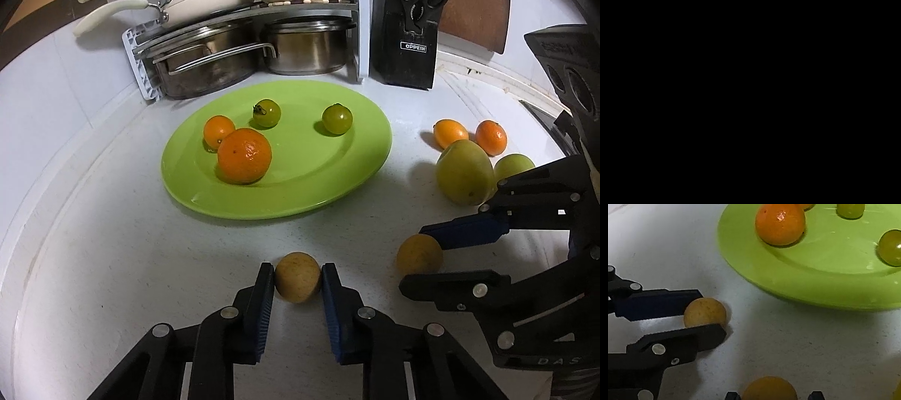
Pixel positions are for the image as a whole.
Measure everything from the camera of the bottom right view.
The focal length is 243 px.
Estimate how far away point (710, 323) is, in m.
0.143
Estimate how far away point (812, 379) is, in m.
0.134
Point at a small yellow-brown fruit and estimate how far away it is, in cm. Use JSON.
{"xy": [705, 312], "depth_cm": 14.2}
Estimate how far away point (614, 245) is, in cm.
25.7
